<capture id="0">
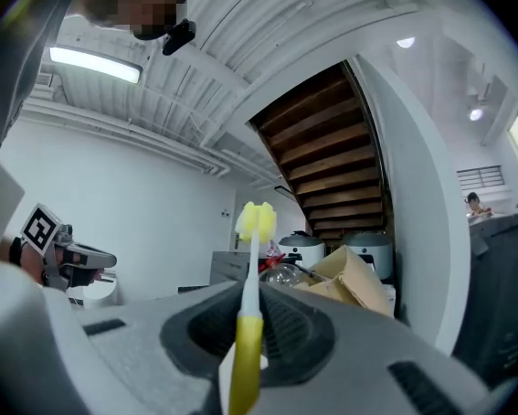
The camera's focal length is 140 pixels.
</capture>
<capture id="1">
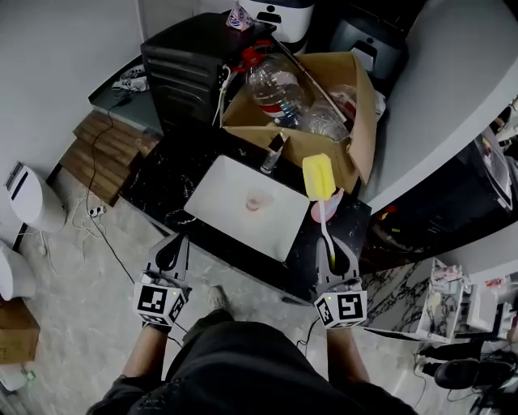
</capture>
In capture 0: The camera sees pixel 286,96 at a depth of 4.6 feet.
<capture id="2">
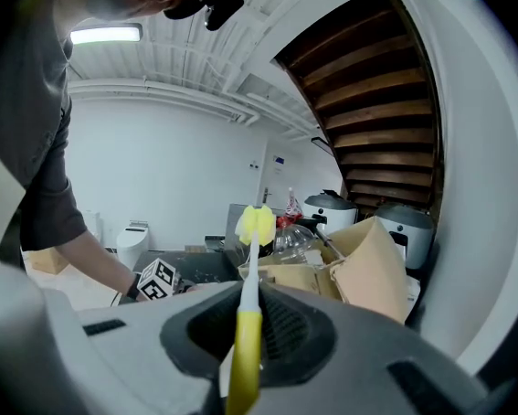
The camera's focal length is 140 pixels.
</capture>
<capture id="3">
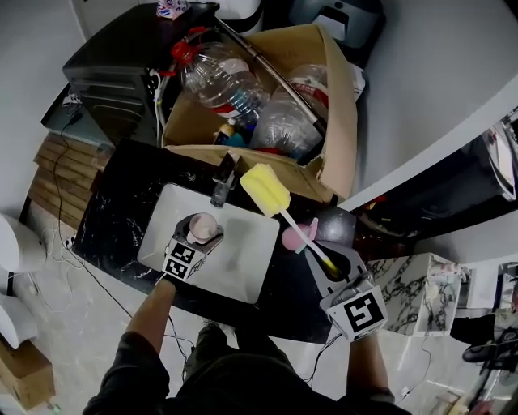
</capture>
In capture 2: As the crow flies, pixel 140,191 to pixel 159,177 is 1.2 feet.
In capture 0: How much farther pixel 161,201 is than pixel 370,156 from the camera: 2.1 feet.
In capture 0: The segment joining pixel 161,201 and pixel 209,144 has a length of 3.8 feet.
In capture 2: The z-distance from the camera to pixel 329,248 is 1.9 feet.
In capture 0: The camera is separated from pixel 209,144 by 6.3 feet.
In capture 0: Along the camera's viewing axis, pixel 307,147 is 5.3 feet out.
